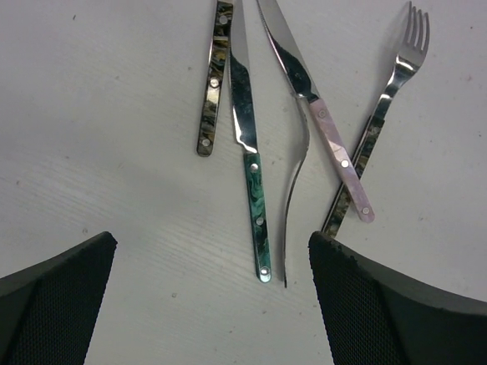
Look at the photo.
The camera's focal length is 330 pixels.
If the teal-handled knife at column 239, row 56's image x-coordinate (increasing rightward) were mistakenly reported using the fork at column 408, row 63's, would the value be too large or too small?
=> too large
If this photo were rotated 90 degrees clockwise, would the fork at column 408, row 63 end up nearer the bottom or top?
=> bottom
